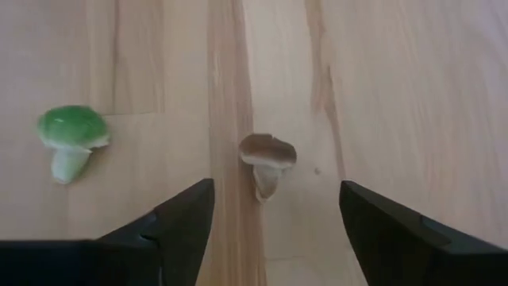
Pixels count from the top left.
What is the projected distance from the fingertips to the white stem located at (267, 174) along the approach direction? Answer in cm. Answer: Approx. 1.0 cm
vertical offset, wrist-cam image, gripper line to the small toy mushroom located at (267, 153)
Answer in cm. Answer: Up 1.1 cm
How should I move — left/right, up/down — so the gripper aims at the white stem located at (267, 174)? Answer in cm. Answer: Left 0.6 cm and up 0.2 cm
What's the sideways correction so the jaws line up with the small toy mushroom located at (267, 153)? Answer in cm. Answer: Left 0.6 cm
